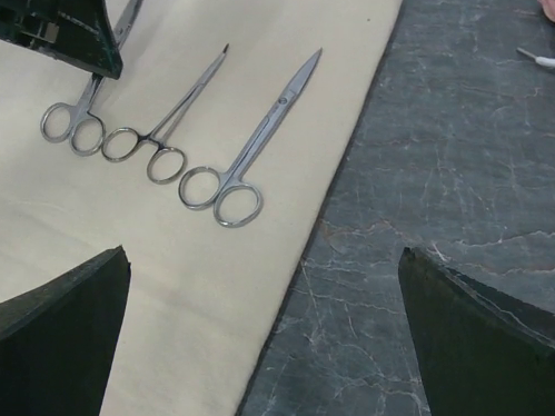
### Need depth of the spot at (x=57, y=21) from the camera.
Close to 24.9 centimetres.

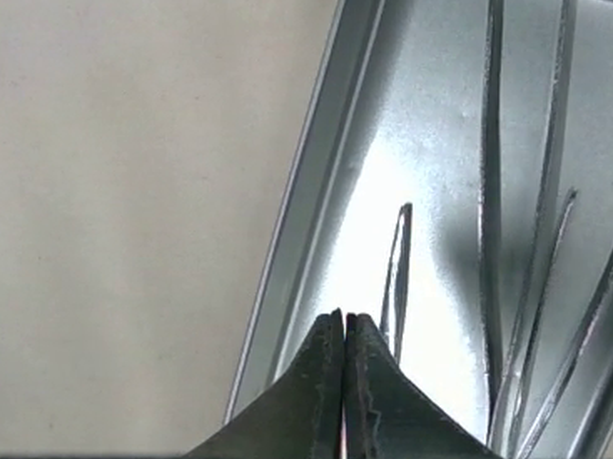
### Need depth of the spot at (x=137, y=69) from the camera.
Close to 21.3 centimetres.

